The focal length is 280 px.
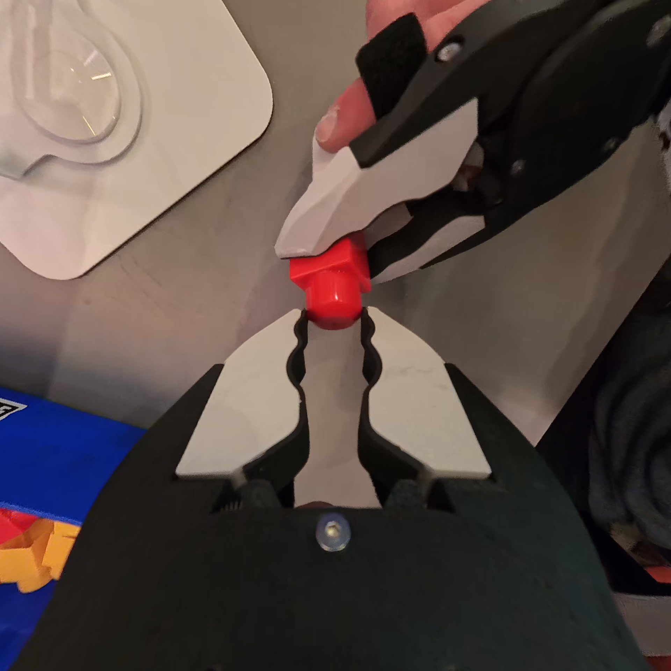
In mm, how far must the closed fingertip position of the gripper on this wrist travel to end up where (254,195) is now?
138

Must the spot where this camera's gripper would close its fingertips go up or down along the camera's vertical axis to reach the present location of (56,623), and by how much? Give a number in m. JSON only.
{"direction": "down", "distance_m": 0.054}

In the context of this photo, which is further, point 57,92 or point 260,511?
point 57,92

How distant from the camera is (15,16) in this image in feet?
0.565

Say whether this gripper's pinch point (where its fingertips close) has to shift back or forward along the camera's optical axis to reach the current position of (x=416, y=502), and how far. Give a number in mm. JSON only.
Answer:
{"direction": "back", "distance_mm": 86}

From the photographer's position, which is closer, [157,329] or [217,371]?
[217,371]

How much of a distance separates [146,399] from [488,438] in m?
0.280

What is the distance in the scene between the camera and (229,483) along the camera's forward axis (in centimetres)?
6.1

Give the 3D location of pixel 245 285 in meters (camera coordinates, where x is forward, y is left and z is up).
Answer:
(0.235, 0.075, 0.042)

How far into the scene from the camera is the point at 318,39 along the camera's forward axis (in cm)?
19.4

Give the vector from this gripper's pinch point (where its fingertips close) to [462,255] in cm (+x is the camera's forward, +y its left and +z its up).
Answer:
(10.1, -11.0, 5.8)

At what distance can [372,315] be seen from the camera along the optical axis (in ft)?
0.390

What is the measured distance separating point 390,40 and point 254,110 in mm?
148

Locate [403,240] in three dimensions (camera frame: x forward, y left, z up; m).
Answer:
(0.149, -0.036, 0.050)

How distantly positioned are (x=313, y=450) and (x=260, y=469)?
9.26 inches

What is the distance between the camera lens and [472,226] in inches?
5.63

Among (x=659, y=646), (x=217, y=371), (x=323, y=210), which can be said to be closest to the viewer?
(x=217, y=371)

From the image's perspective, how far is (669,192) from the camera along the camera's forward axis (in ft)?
0.796

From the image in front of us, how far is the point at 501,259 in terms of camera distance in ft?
0.812

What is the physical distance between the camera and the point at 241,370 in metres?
0.090

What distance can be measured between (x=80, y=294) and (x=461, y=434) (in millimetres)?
287

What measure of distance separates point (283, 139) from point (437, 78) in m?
0.160

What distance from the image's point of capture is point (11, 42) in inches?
6.88

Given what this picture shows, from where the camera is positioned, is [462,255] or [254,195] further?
[462,255]

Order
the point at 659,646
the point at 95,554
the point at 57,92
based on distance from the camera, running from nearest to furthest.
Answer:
the point at 95,554, the point at 57,92, the point at 659,646

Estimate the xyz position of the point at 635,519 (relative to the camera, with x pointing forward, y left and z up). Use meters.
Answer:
(0.336, -0.359, -0.220)
